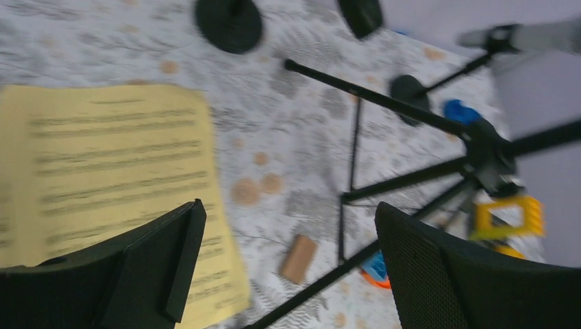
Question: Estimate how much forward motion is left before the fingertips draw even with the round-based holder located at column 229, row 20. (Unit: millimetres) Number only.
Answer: 368

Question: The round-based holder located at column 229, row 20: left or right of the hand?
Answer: left

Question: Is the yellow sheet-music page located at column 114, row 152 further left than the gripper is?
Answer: yes

